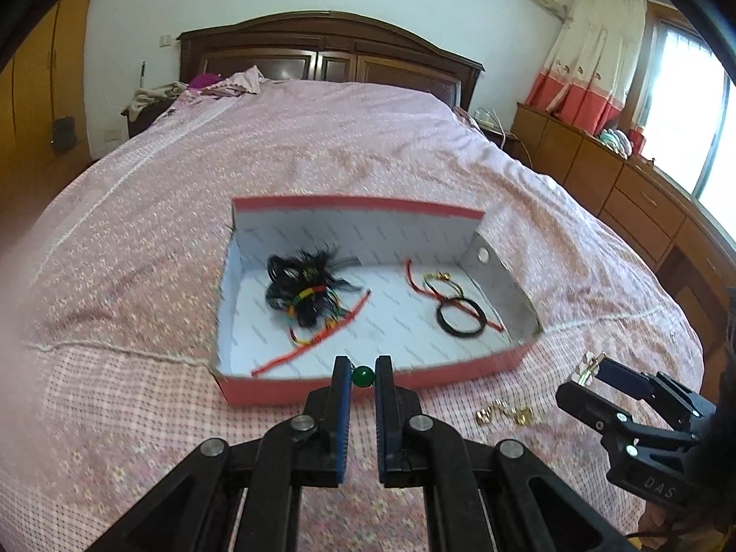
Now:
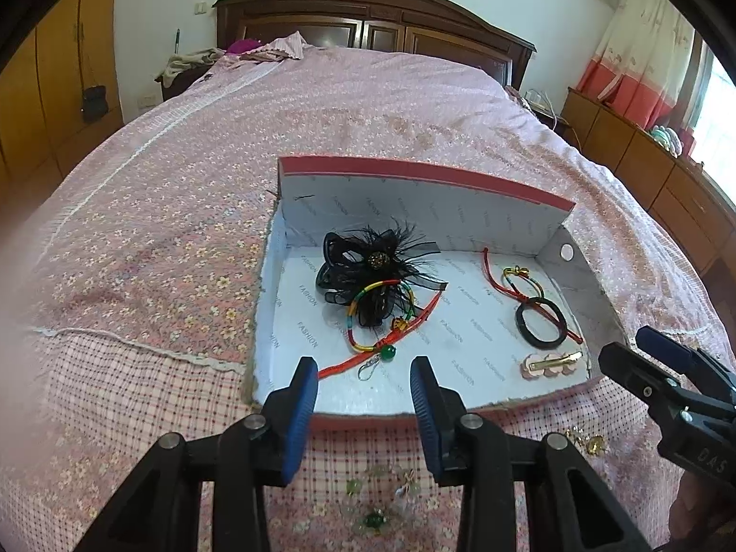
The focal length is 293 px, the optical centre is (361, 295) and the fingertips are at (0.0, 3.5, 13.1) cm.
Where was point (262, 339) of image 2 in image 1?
[224, 340]
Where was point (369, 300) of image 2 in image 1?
[306, 306]
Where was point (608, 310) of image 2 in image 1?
[521, 298]
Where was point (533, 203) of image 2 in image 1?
[444, 217]
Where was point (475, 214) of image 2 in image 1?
[393, 231]
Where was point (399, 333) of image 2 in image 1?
[331, 330]
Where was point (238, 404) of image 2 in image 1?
[207, 389]
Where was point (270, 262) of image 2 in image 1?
[228, 282]
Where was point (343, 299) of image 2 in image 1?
[285, 306]
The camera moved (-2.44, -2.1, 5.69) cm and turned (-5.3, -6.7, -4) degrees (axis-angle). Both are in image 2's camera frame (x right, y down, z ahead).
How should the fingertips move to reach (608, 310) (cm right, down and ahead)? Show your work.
Same point in image 1: (521, 298)
Lens distortion: too large to triangulate
Depth: about 19.2 cm
Right of the camera: about 22.1 cm
Down from the camera: about 1.3 cm
From the fingertips = (right, down, depth) - fingertips = (22.1, 1.3, 19.2) - (0.0, 3.5, 13.1) = (22.1, -2.2, 6.1) cm
Between the fingers? no
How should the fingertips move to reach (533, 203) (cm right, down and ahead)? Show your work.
Same point in image 1: (444, 217)
Lens distortion: too large to triangulate
Depth: about 22.4 cm
Right of the camera: about 15.7 cm
Down from the camera: about -8.5 cm
From the fingertips = (right, down, depth) - fingertips = (15.7, -8.5, 22.4) - (0.0, 3.5, 13.1) = (15.7, -12.0, 9.3) cm
Between the fingers? no
